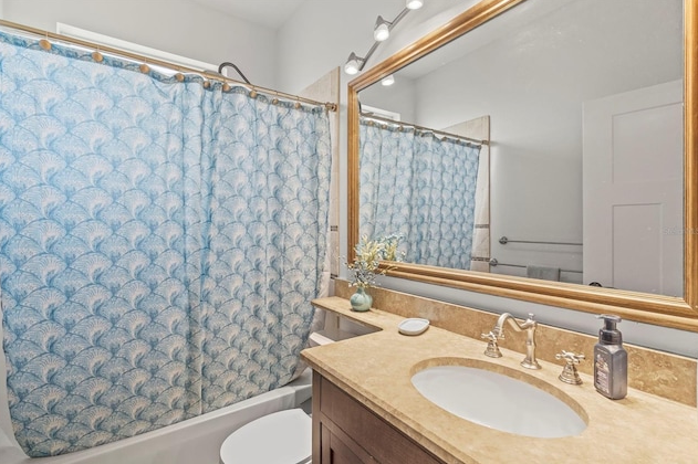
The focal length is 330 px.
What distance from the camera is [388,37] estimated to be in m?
1.50

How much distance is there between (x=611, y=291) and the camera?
837 millimetres

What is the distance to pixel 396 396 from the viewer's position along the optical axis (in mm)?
738

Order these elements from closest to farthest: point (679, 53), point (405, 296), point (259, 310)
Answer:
point (679, 53), point (405, 296), point (259, 310)

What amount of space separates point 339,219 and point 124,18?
72.2 inches

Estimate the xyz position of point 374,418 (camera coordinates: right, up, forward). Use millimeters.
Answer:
(59, -430, 760)

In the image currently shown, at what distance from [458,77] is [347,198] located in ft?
2.57

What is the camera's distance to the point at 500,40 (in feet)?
3.64

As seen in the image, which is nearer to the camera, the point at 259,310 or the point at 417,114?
the point at 417,114

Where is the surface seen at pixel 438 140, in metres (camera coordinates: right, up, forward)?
(0.37, 0.38, 1.36)

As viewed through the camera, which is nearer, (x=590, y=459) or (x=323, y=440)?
(x=590, y=459)

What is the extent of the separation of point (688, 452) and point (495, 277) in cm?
59

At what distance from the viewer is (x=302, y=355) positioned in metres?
0.99

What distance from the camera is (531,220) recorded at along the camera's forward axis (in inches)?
41.0

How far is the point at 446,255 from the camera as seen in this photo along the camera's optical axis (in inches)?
52.0

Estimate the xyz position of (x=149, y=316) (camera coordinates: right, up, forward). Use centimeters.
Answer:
(-88, -37, 145)

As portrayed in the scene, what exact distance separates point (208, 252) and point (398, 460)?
4.05ft

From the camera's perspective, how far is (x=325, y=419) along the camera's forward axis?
931 millimetres

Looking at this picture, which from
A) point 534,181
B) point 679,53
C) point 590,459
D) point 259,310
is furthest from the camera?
point 259,310

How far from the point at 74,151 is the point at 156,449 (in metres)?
1.32

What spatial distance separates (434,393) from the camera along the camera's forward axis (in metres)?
0.92

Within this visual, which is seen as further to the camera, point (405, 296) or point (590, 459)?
point (405, 296)

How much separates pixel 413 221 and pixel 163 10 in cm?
217
